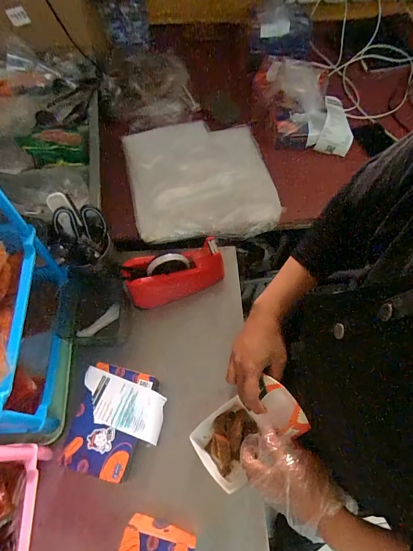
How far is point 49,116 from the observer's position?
0.730 m

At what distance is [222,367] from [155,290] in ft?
0.770

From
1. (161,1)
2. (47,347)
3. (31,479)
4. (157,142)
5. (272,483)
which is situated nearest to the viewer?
(272,483)

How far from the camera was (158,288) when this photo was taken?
0.639m

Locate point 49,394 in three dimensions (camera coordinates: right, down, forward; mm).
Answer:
(-277, 214, 566)

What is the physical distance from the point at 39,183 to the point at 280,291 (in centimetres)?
56.5

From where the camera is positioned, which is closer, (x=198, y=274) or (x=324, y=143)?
(x=198, y=274)

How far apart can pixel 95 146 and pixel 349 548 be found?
832mm

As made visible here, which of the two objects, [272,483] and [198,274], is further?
[198,274]

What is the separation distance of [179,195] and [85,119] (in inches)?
10.08

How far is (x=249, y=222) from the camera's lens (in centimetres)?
71.5

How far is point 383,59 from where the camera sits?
3.257 feet

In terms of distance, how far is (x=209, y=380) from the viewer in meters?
0.699

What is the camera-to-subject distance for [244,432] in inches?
21.01

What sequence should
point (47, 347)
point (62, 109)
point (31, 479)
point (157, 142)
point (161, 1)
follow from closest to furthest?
1. point (31, 479)
2. point (47, 347)
3. point (62, 109)
4. point (157, 142)
5. point (161, 1)

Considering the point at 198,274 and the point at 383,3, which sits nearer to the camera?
the point at 198,274

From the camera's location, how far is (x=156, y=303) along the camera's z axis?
0.676 m

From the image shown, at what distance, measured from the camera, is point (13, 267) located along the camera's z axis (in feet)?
1.706

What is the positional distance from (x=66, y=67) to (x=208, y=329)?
0.702m

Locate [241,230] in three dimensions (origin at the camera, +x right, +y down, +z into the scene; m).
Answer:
(0.078, -0.093, 0.707)

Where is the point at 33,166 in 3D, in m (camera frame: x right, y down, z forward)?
(-0.358, -0.221, 0.714)

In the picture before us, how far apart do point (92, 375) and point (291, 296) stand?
0.372m

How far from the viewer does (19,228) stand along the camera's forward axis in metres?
0.518
